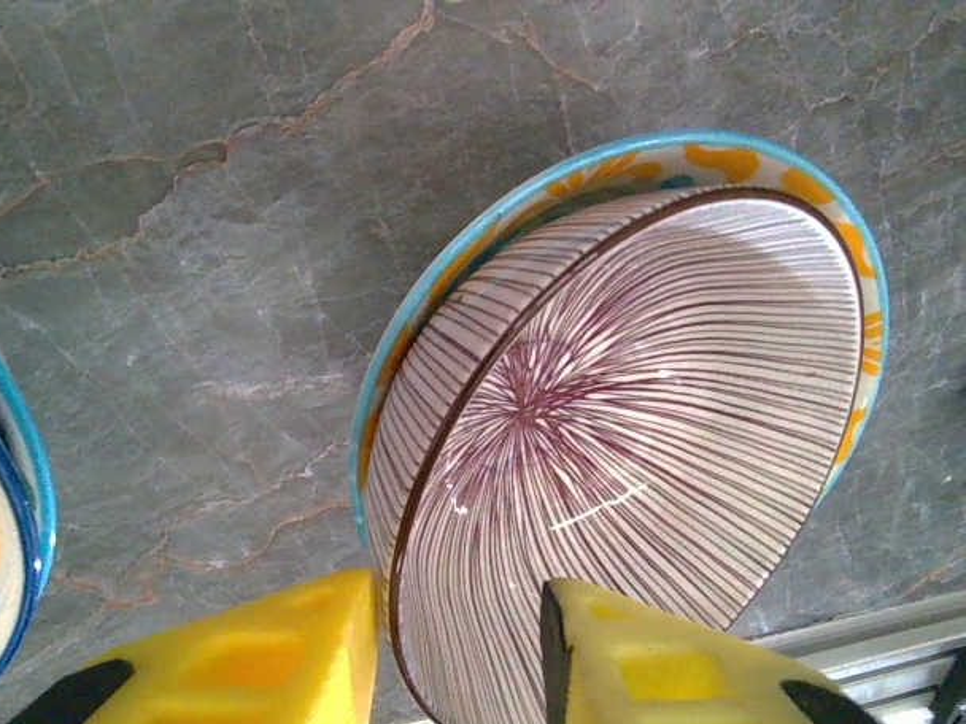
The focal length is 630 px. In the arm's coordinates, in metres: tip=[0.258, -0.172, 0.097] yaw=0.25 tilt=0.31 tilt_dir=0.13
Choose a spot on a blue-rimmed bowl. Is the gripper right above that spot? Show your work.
Blue-rimmed bowl: at (696, 156)
Going straight down, the gripper lands at: (361, 370)
Error right in the image ≈ 0.052 m
Error up in the image ≈ 0.058 m
Image right, in the arm's axes = (cos(yaw), sin(yaw)) = (cos(0.25), sin(0.25)) = (0.969, 0.247)
Image up, in the arm's axes = (-sin(yaw), cos(yaw)) = (-0.247, 0.969)
Move = error right * image right + error up * image up = 0.052 * (0.969, 0.247) + 0.058 * (-0.247, 0.969) = (0.036, 0.069) m
New position = tip + move = (0.258, -0.172) + (0.036, 0.069) = (0.294, -0.103) m
Length of the move = sqrt(0.036^2 + 0.069^2) = 0.078 m
Lined up (within 0.02 m)? 0.078 >= 0.02, so no
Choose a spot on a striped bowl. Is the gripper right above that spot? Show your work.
Striped bowl: at (631, 443)
Going straight down, the gripper lands at: (361, 370)
Error right in the image ≈ 0.059 m
Error up in the image ≈ -0.012 m
Image right, in the arm's axes = (cos(yaw), sin(yaw)) = (cos(0.25), sin(0.25)) = (0.969, 0.247)
Image up, in the arm's axes = (-sin(yaw), cos(yaw)) = (-0.247, 0.969)
Move = error right * image right + error up * image up = 0.059 * (0.969, 0.247) + (-0.012) * (-0.247, 0.969) = (0.060, 0.003) m
New position = tip + move = (0.258, -0.172) + (0.060, 0.003) = (0.318, -0.169) m
Length of the move = sqrt(0.060^2 + 0.003^2) = 0.060 m
Lined up (within 0.02 m)? 0.060 >= 0.02, so no
